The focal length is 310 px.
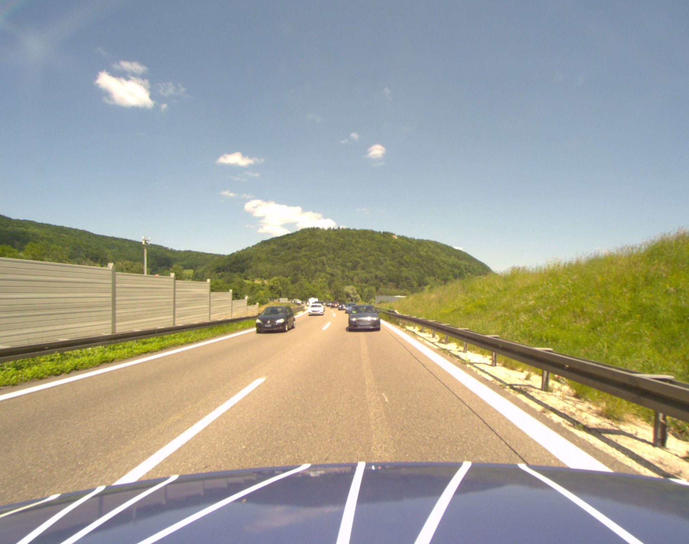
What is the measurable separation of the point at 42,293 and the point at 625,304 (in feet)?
55.3

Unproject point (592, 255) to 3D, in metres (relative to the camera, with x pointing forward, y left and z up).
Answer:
(15.55, -12.89, 0.82)

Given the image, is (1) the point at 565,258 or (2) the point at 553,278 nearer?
(2) the point at 553,278

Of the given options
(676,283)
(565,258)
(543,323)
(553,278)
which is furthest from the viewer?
(565,258)

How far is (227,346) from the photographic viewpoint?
12684mm

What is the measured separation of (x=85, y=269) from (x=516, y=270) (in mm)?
23102

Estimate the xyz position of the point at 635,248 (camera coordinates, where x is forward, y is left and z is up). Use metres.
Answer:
(11.93, -11.64, 0.93)

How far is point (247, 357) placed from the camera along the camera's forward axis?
988 centimetres

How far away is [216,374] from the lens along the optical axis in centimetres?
768

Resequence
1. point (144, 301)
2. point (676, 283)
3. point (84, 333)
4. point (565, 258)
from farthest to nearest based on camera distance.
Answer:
1. point (565, 258)
2. point (144, 301)
3. point (84, 333)
4. point (676, 283)

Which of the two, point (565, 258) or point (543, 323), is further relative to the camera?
point (565, 258)

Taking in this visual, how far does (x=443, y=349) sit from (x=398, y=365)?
316 cm

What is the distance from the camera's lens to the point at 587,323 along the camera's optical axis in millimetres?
9021

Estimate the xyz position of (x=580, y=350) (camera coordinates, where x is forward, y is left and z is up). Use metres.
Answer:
(7.23, -5.89, -1.95)

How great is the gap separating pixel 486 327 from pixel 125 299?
1423 centimetres

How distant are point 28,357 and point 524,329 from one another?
13897mm

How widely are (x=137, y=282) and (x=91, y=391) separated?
27.3 feet

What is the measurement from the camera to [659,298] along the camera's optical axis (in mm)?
7953

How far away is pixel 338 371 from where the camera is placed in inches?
285

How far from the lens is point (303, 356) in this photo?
9.73 m

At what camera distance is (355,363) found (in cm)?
836

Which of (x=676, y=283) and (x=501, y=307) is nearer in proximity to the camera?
(x=676, y=283)

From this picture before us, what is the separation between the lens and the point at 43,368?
7.62 meters
